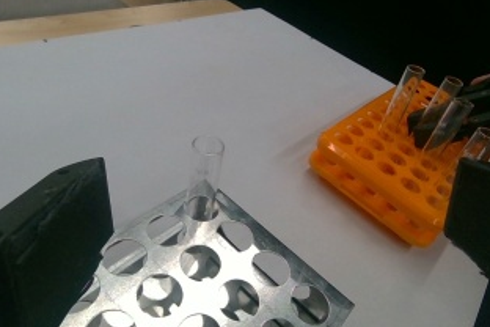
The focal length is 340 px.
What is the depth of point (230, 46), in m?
0.497
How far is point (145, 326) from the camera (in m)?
0.130
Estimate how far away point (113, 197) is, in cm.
25.8
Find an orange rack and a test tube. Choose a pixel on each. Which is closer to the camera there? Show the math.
Orange rack: pixel (368, 159), depth ≈ 30.2 cm
Test tube: pixel (208, 143), depth ≈ 15.7 cm
Comparison: 15.7 < 30.2
Closer: test tube
